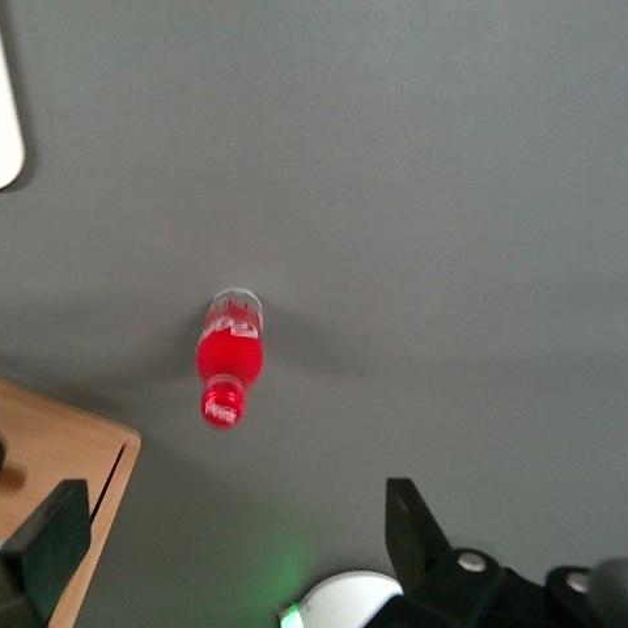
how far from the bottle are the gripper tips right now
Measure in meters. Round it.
0.22

